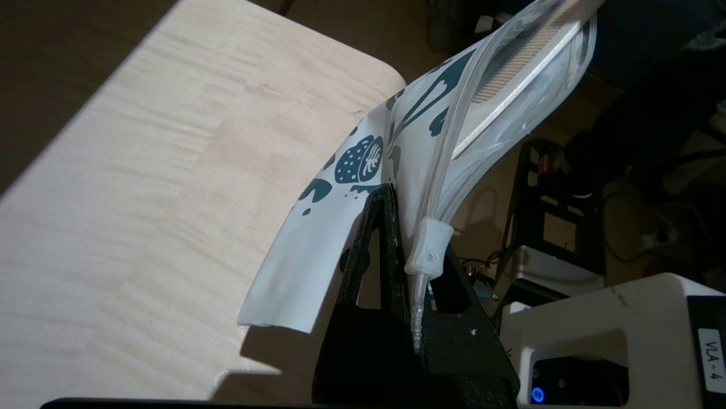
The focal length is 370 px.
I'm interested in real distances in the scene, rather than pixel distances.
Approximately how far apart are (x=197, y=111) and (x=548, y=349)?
413 millimetres

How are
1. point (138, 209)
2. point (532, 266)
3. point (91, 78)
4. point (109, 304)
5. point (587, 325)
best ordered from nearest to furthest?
point (109, 304), point (138, 209), point (91, 78), point (587, 325), point (532, 266)

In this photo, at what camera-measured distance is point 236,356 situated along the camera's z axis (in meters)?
0.207

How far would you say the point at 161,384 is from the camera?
191 millimetres

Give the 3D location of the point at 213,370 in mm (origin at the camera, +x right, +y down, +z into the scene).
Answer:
(-82, 86, 201)

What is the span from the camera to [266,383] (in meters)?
0.207

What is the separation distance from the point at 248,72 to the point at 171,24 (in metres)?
0.071

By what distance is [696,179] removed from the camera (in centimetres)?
137.7

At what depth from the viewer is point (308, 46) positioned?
0.319 meters

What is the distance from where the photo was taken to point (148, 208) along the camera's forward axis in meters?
0.225

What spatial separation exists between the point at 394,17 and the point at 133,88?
4.888 feet

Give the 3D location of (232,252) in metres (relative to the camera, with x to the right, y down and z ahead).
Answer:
(-0.081, 0.026, 0.229)

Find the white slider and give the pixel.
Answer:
(429, 255)

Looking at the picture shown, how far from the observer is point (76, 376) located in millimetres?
182

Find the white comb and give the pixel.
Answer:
(525, 77)

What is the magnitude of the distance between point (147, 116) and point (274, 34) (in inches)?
5.07

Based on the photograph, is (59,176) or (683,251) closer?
(59,176)

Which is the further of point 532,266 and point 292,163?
point 532,266

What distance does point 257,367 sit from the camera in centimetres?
20.8
